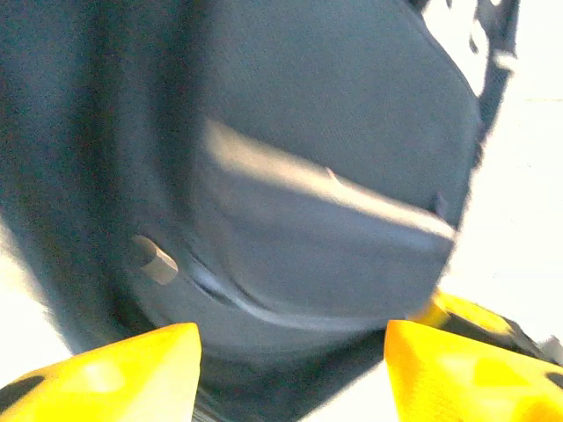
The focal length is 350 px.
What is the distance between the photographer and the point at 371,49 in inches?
6.23

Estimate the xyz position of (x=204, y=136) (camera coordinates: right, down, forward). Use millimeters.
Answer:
(-28, -26, 118)

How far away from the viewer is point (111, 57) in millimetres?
109

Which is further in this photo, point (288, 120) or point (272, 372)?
point (272, 372)

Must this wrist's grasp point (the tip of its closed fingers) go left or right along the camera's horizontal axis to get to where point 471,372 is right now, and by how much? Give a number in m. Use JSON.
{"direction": "right", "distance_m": 0.037}

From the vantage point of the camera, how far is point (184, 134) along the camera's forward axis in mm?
116

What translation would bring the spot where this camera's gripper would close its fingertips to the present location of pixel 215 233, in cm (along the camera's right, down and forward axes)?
(-2.8, -2.7, 3.7)

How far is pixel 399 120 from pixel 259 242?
0.344 ft

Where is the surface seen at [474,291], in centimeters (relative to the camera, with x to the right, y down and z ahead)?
(36.7, 15.5, 66.5)

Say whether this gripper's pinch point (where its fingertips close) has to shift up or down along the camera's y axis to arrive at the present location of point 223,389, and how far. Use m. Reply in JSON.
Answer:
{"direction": "down", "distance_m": 0.055}

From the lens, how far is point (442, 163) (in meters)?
0.22

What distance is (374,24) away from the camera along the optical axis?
0.510ft

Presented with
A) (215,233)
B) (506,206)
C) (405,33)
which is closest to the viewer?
(215,233)

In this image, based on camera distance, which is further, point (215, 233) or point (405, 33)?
point (405, 33)

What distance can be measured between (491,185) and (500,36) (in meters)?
0.39

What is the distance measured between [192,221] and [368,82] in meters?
0.10

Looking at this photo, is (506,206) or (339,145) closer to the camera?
(339,145)

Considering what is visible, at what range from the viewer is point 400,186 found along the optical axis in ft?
0.66

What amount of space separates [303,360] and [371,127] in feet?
0.44

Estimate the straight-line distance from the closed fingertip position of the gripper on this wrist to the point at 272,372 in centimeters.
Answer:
11.0

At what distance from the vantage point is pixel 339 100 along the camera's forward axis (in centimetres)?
15.2

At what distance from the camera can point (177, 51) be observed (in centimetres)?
11.0

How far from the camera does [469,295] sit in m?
0.67

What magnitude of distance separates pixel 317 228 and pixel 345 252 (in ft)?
0.08

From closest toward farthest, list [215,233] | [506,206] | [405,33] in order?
[215,233] < [405,33] < [506,206]

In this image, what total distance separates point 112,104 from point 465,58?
0.24 meters

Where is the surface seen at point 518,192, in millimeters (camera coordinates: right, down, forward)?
(448, -36, 657)
